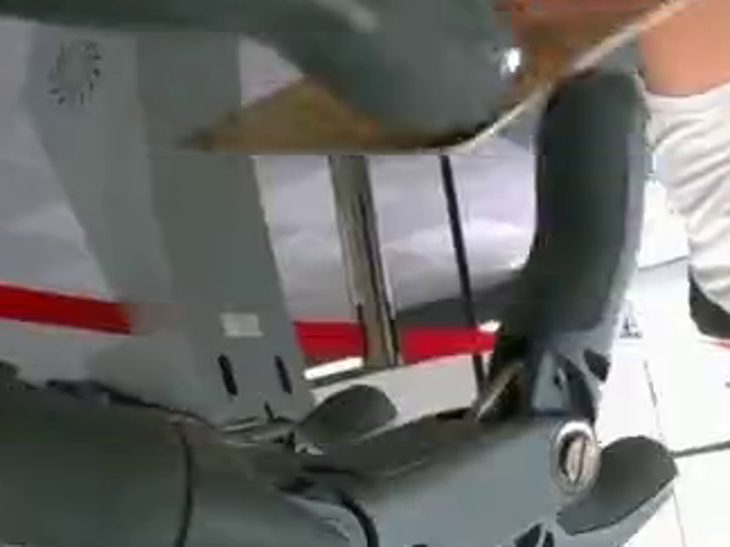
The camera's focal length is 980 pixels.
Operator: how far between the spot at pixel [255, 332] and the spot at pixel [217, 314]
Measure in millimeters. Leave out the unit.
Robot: 64
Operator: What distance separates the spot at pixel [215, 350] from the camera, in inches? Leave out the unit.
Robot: 48.0
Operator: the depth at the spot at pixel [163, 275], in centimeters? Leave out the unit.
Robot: 120.8
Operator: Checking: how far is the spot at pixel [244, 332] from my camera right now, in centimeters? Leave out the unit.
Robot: 126.3
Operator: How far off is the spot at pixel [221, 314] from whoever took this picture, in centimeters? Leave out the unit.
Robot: 124.5
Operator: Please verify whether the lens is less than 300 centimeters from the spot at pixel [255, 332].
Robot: Yes
